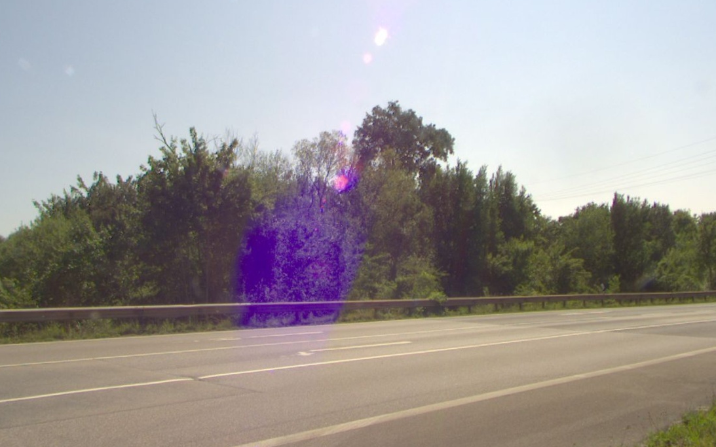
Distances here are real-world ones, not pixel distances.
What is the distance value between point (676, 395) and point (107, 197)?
1530 inches

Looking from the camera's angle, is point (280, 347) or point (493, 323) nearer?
point (280, 347)

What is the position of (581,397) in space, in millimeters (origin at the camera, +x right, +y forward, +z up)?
(2864, 8486, -2172)

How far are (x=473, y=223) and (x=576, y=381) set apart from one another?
43527 millimetres

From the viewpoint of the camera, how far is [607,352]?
14.3 m

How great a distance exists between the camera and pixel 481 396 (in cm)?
847

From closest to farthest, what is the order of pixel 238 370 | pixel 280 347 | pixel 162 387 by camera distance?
pixel 162 387, pixel 238 370, pixel 280 347

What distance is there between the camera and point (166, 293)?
25.7 m

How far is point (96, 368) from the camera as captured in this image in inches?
420

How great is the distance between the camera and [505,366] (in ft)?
37.9

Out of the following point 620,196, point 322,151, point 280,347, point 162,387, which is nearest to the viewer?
point 162,387

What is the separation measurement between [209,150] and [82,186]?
3134 centimetres

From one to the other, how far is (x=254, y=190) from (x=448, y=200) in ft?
106

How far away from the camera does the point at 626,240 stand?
70069 mm

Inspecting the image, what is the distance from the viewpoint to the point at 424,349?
1452 cm

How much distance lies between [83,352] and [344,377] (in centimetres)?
629

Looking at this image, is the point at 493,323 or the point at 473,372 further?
the point at 493,323

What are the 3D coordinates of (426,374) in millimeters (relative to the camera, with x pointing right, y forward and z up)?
(1106, 10588, -2394)

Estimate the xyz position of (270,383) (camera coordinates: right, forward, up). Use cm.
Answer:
(-128, 925, -227)

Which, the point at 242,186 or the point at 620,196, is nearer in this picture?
the point at 242,186

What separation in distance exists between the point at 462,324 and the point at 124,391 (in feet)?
51.1

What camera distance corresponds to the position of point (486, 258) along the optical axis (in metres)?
50.7

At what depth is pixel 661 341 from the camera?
17180 millimetres
